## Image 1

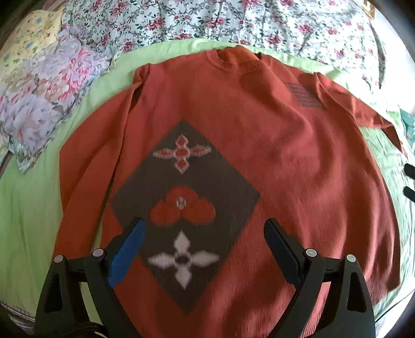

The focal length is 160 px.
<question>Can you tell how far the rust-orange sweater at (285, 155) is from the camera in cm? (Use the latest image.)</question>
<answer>20.4</answer>
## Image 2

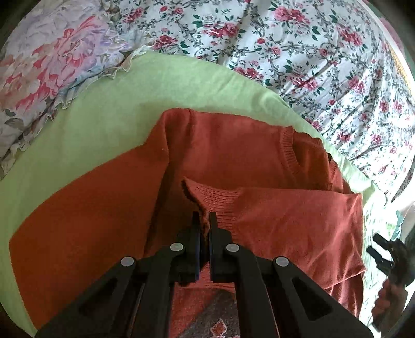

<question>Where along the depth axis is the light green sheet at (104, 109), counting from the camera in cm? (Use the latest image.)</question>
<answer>16.3</answer>
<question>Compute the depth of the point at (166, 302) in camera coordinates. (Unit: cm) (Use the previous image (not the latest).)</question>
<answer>12.2</answer>
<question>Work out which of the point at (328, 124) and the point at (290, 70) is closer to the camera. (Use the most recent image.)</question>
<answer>point at (290, 70)</answer>
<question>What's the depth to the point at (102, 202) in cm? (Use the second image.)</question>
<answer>12.1</answer>
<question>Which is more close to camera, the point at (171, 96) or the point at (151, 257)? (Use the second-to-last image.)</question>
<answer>point at (151, 257)</answer>
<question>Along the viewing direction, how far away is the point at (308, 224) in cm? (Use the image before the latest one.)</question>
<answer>15.6</answer>
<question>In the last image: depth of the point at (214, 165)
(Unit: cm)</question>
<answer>17.7</answer>
